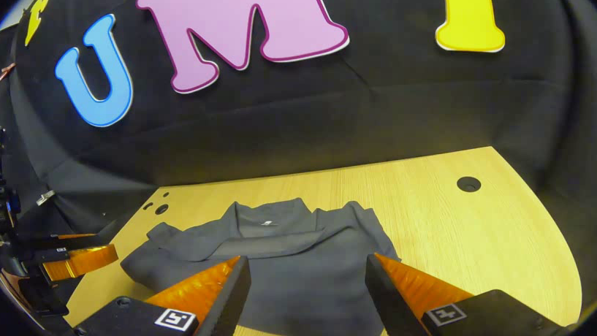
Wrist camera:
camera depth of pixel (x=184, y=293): 0.095 meters.
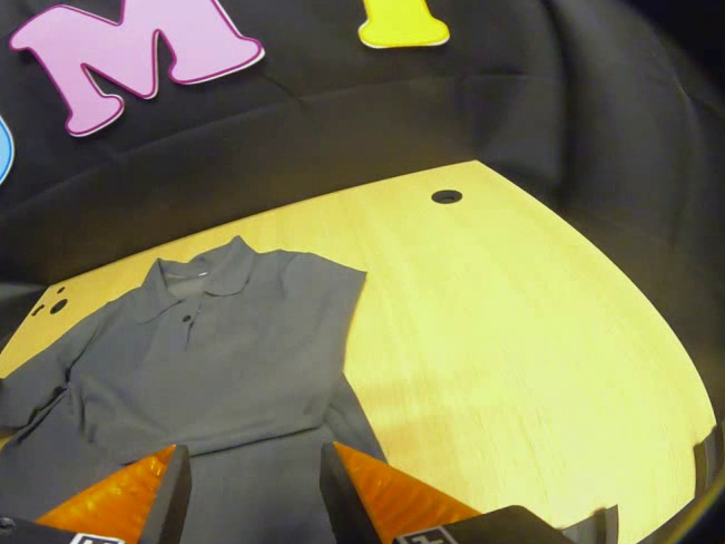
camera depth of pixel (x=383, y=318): 0.392 meters.
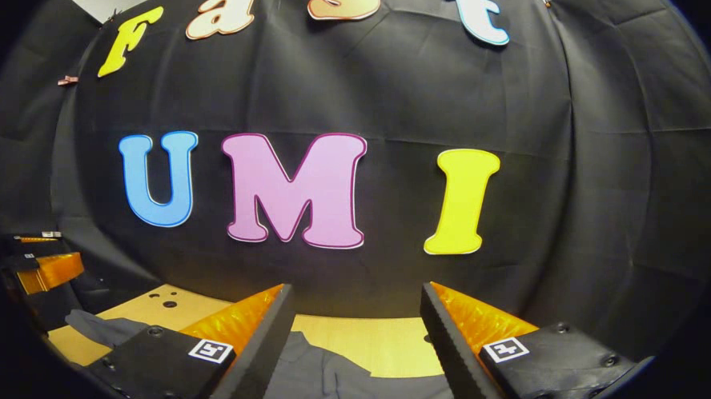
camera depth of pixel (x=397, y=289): 0.673 meters.
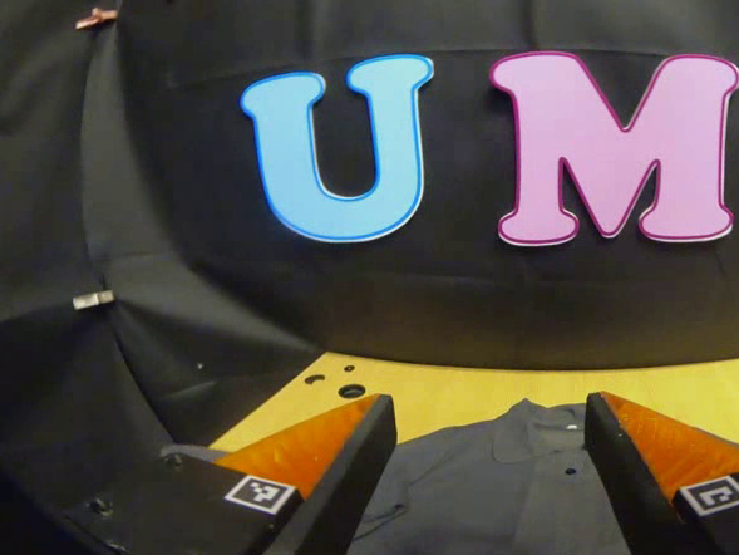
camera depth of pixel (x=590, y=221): 0.494 meters.
